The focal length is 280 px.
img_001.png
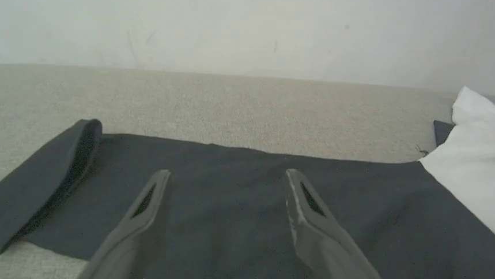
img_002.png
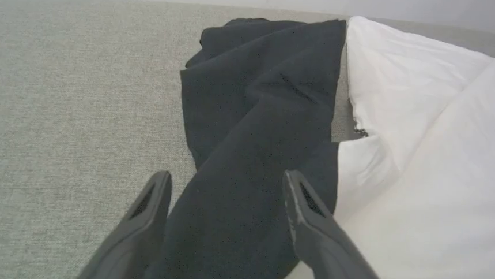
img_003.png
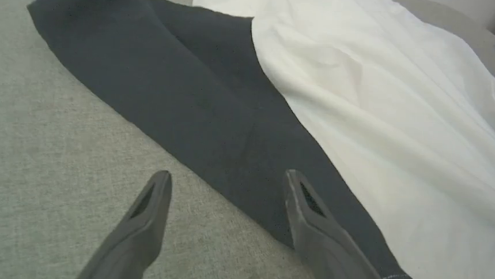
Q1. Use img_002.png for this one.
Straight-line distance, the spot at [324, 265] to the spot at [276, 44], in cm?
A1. 16.6 cm

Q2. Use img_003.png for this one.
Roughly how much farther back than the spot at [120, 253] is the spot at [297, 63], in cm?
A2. 16.2 cm

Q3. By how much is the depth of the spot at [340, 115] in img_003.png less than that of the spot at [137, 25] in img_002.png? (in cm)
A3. 7.4 cm

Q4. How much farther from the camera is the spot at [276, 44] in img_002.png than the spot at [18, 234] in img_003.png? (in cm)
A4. 7.6 cm

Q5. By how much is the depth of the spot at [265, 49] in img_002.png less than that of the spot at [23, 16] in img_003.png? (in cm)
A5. 3.3 cm

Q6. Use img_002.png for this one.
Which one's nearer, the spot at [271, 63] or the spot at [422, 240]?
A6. the spot at [422, 240]

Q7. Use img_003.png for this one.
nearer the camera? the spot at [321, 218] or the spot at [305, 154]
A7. the spot at [321, 218]

